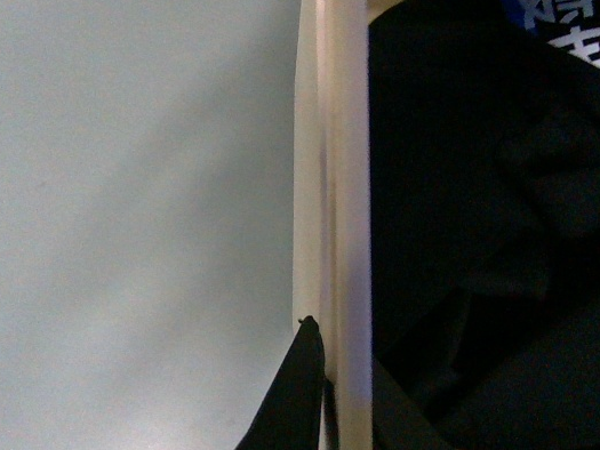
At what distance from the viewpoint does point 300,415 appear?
6.8cm

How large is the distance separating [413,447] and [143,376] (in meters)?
0.228

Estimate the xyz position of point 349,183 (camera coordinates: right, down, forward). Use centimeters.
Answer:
(0.7, -0.6, 6.8)

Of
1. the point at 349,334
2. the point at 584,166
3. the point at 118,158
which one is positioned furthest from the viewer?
the point at 118,158

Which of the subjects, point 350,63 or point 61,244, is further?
point 61,244

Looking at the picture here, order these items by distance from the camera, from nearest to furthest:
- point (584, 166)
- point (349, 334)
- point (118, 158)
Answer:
point (349, 334)
point (584, 166)
point (118, 158)

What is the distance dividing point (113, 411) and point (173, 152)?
15.6 centimetres

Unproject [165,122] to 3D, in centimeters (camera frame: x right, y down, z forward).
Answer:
(-8.1, -6.1, 27.4)

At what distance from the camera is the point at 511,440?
19.3 centimetres

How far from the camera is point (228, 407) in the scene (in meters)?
0.258

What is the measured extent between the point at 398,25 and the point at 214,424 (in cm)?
23.6

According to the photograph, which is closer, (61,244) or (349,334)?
(349,334)

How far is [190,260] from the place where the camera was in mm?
266

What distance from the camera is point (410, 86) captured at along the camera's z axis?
0.231 m

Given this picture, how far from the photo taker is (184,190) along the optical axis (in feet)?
0.886

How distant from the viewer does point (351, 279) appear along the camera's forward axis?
0.222 feet

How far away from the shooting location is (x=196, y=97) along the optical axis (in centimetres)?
27.6

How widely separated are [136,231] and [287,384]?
214mm

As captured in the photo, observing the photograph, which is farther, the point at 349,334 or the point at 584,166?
the point at 584,166

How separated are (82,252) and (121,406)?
93 millimetres

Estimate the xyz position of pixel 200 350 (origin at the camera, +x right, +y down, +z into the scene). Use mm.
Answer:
(-58, 73, 261)

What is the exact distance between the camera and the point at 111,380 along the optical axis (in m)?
0.255

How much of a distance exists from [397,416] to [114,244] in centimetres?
23.2
